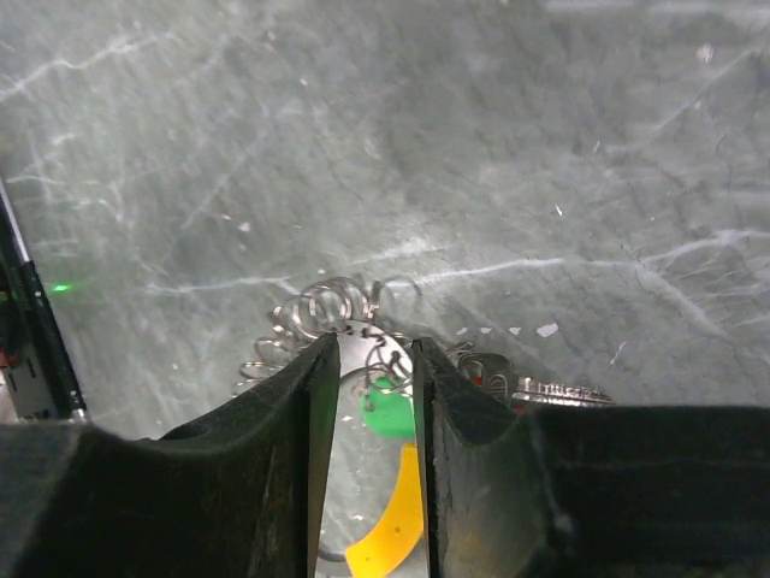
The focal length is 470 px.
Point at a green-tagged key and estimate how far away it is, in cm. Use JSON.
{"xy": [389, 416], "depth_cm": 19.3}
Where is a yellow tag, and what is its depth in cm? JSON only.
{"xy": [391, 541], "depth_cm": 19.7}
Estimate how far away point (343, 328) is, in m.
0.202
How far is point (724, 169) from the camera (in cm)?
12.7
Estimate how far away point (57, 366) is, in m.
0.339
